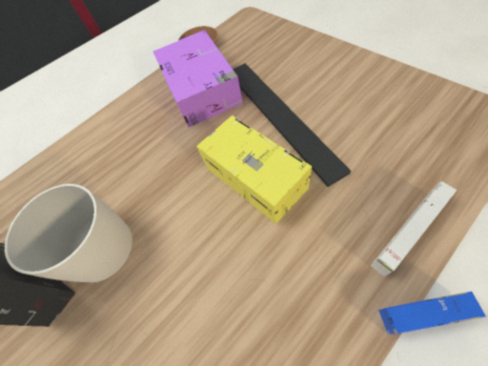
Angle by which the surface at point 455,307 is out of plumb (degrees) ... 90
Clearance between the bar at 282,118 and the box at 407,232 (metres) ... 0.065
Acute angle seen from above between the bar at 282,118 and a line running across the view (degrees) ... 60
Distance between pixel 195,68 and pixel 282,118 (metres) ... 0.122
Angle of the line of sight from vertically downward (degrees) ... 31
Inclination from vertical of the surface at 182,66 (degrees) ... 90
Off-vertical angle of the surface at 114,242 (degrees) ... 5
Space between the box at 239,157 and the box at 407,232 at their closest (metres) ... 0.084
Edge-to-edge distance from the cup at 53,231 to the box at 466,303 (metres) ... 0.223
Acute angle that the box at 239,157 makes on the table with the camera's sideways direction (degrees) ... 44
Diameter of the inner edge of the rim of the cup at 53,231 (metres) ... 0.072
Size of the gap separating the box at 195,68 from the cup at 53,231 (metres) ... 0.131
